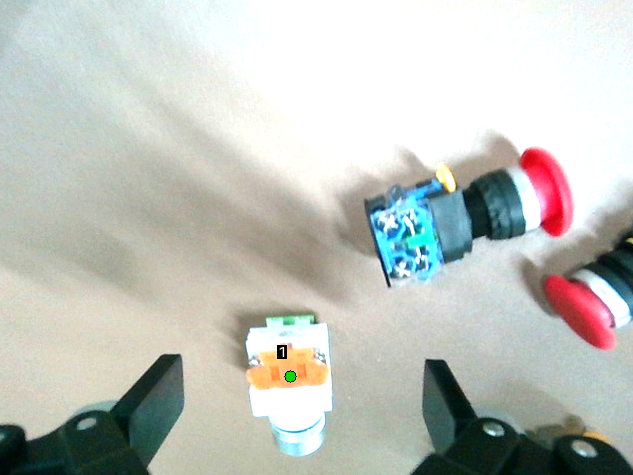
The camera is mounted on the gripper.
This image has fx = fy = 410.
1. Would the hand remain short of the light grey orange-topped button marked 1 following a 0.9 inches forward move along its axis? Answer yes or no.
No.
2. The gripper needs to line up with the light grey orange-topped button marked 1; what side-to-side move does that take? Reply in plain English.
It's 0.3 inches left.
